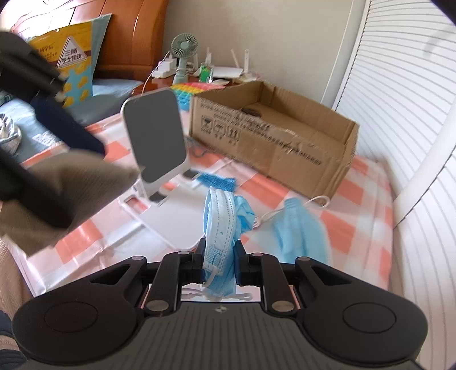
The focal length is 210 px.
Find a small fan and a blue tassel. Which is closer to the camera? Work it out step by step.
Small fan: at (184, 45), depth ≈ 62.8 cm
Blue tassel: at (214, 180), depth ≈ 28.0 cm
Depths: 28.0 < 62.8
Answer: blue tassel
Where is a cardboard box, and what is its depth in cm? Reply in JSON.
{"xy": [299, 143], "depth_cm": 24.4}
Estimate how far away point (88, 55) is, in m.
0.52
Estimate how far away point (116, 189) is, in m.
0.08
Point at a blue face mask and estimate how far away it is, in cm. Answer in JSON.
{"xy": [293, 233], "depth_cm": 19.9}
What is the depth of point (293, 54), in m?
0.78
